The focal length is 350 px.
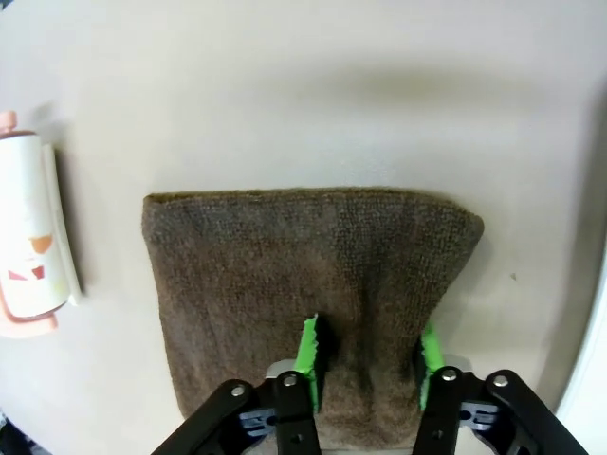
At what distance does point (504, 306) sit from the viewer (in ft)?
0.437

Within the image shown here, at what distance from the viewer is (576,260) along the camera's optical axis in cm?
11.8

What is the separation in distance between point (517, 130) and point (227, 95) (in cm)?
12.2

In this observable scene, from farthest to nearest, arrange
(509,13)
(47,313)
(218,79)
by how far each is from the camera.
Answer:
(47,313) > (218,79) > (509,13)

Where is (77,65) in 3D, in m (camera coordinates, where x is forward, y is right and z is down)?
(0.158, -0.131, -0.102)

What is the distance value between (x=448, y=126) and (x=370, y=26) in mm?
50

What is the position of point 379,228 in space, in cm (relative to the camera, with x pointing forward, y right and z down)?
(13.0, 3.1, -0.3)

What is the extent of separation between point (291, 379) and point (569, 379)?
15.4 centimetres

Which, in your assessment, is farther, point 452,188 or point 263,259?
point 263,259

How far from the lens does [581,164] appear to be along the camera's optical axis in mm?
107

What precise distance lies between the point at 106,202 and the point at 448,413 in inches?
7.51

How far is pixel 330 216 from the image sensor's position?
0.134 m

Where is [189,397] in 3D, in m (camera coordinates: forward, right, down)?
(0.187, -0.066, 0.097)

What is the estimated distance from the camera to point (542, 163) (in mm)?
113

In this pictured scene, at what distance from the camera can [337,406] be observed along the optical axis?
0.155 meters

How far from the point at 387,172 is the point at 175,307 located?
121 millimetres

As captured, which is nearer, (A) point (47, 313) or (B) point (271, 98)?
(B) point (271, 98)

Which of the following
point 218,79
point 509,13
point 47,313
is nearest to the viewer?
point 509,13

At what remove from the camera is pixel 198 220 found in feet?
0.496

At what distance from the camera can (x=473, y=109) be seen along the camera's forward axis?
0.380 feet

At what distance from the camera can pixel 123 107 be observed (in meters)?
0.157

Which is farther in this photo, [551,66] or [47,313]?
[47,313]

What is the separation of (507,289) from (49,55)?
293mm
